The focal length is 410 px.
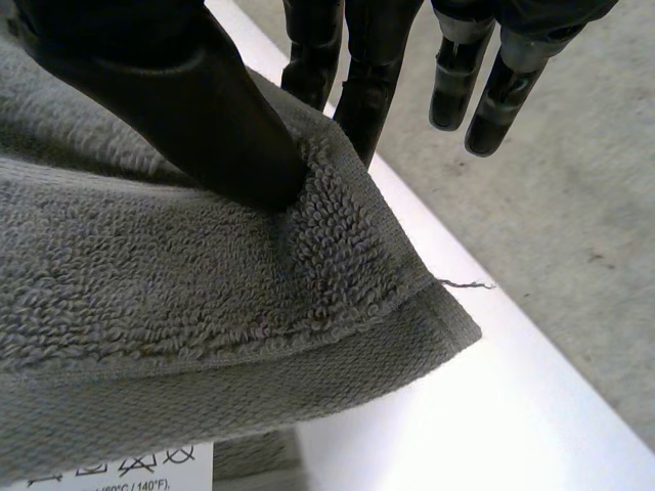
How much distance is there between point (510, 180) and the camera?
1.717ft

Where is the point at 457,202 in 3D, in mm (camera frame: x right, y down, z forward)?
(189, -57, 567)

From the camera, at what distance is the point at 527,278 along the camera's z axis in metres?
0.514

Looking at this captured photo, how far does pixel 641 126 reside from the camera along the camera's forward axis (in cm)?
43.7

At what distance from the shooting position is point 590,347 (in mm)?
473

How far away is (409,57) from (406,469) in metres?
0.565

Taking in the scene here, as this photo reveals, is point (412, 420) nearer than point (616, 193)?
Yes

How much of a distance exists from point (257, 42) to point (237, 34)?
1.73 inches

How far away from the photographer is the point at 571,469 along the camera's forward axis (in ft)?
1.015

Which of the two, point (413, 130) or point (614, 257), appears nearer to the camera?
point (614, 257)

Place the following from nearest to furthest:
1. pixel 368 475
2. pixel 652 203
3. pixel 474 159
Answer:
pixel 368 475 < pixel 652 203 < pixel 474 159

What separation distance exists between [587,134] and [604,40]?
10.5 cm

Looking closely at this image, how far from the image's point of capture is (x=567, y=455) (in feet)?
1.049

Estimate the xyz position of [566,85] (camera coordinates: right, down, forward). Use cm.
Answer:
(29.1, -18.8, 47.9)

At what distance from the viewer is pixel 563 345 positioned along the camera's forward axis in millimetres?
490

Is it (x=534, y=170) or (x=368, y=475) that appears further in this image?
(x=534, y=170)

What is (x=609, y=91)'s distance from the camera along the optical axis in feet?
1.489

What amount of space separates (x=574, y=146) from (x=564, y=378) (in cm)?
26.9

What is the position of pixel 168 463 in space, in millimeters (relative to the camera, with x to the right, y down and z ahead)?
(-60, 86, 155)

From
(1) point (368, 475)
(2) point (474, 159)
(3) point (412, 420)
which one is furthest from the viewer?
(2) point (474, 159)

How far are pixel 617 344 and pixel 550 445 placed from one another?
0.216 meters

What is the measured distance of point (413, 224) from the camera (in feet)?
1.691

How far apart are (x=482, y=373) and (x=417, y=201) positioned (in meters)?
0.309
